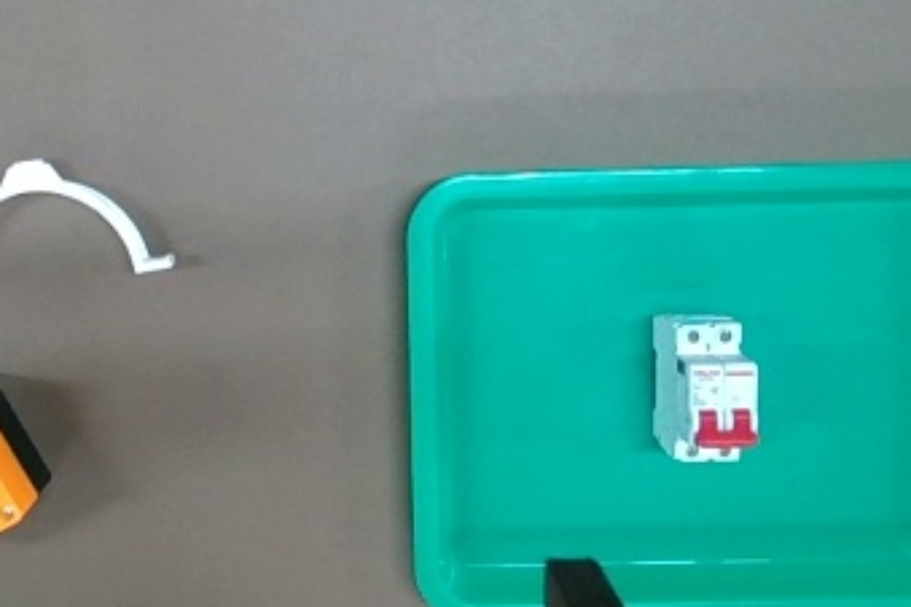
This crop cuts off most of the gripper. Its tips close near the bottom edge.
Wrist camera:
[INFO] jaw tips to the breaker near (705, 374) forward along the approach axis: 37.4 cm
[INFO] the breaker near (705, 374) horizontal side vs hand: Right
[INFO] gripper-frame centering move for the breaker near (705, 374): 22.4 cm to the right, 7.5 cm down
